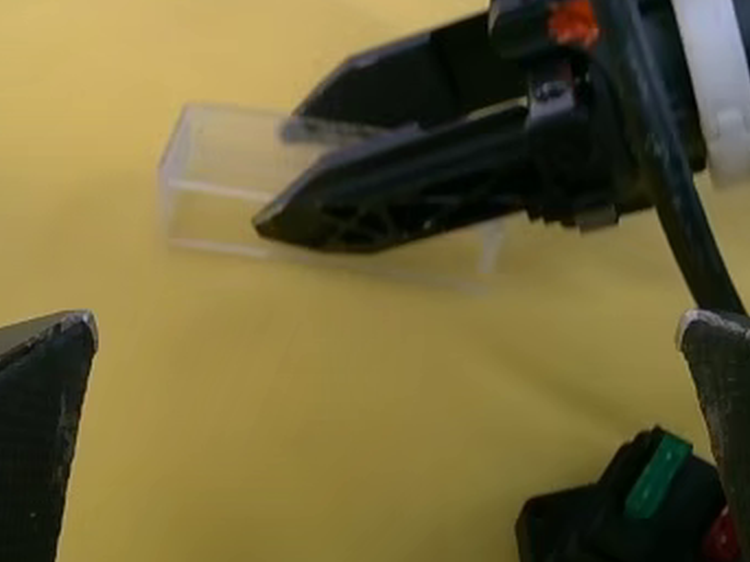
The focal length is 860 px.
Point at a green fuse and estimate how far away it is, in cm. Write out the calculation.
Pixel: (646, 497)
Edge pixels: (632, 519), (679, 440)
Size in pixels = √((679 − 632)² + (519 − 440)²) = 92 px
Physical size ≈ 1.6 cm
Depth = focal length × physical size ÷ size in pixels = 860 × 1.6 ÷ 92 = 15.0 cm
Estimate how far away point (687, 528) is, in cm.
15.2
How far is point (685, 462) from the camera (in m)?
0.154
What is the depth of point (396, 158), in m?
0.192
